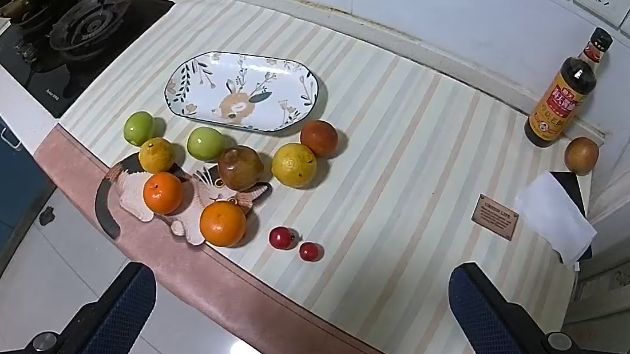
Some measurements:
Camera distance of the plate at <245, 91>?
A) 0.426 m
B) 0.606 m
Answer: B
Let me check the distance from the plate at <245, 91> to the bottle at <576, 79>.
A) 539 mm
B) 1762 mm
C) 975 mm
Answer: A
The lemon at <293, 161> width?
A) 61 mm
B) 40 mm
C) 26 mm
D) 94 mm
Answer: A
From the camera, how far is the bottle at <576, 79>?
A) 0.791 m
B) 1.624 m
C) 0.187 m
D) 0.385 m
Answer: D
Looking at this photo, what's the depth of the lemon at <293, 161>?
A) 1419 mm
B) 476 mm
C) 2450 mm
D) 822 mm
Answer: B
